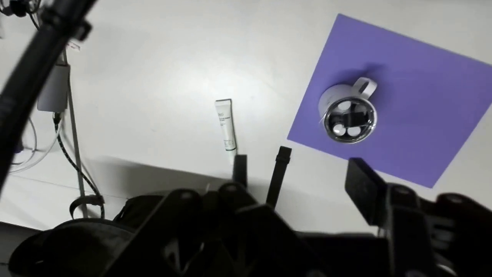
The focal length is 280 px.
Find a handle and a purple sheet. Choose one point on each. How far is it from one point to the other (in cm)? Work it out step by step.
Handle: pixel (364, 87), depth ≈ 47.2 cm
Purple sheet: pixel (431, 99), depth ≈ 53.3 cm
Offset in the image plane ≈ 15.2 cm
Depth offset = 53.3 − 47.2 = 6.1 cm
Total distance = √(offset in the image plane² + depth offset²) = √(15.2² + 6.1²) = 16.4 cm
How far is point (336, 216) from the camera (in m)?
0.67
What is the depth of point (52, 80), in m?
0.59
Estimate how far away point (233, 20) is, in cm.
52.5
